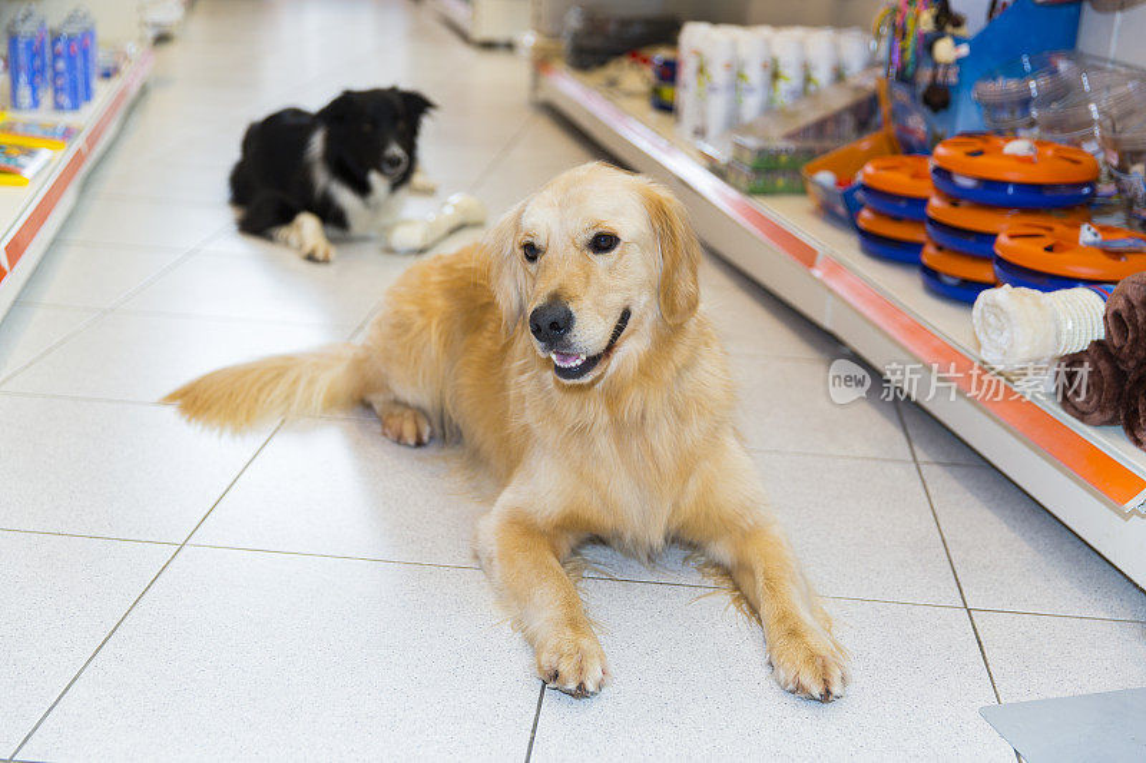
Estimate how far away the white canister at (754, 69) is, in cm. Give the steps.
Edges: (754, 27), (754, 120)
Real size ≈ 37.4 cm
Size in the image = 120 - 27 = 93 px
Focal length ≈ 1030 px
Depth = focal length × real size / size in the image = 1030 × 37.4 / 93 = 414.2 cm
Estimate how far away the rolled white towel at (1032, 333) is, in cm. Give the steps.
Edges: (972, 327), (1104, 330)
Real size ≈ 26.4 cm
Size in the image = √((1104 - 972)² + (330 - 327)²) = 132 px
Depth = focal length × real size / size in the image = 1030 × 26.4 / 132 = 206.0 cm
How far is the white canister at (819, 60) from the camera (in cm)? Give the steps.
Edges: (817, 28), (820, 89)
Real size ≈ 24.2 cm
Size in the image = √((820 - 817)² + (89 - 28)²) = 61 px
Depth = focal length × real size / size in the image = 1030 × 24.2 / 61 = 408.6 cm
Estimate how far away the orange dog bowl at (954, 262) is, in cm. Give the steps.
Edges: (920, 254), (995, 277)
Real size ≈ 20.5 cm
Size in the image = √((995 - 920)² + (277 - 254)²) = 78 px
Depth = focal length × real size / size in the image = 1030 × 20.5 / 78 = 270.7 cm
